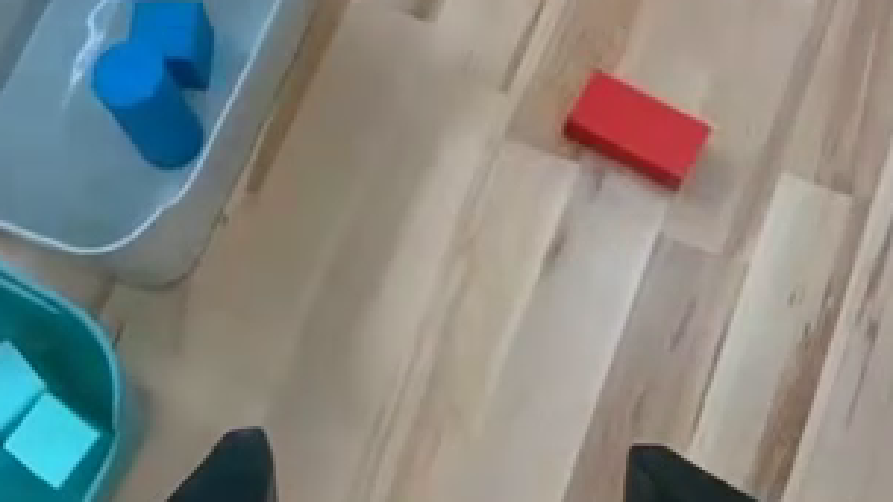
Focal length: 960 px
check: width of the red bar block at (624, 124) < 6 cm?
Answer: yes
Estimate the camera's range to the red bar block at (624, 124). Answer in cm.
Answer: The distance from the camera to the red bar block at (624, 124) is 42.7 cm.
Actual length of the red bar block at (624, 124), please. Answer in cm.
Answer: At its longest, the red bar block at (624, 124) measures roughly 5.9 cm.
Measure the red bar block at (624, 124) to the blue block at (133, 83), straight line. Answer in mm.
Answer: Going straight from the red bar block at (624, 124) to the blue block at (133, 83) covers 211 mm.
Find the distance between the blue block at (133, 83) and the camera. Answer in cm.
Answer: From the lens, the blue block at (133, 83) is about 38.4 cm away.
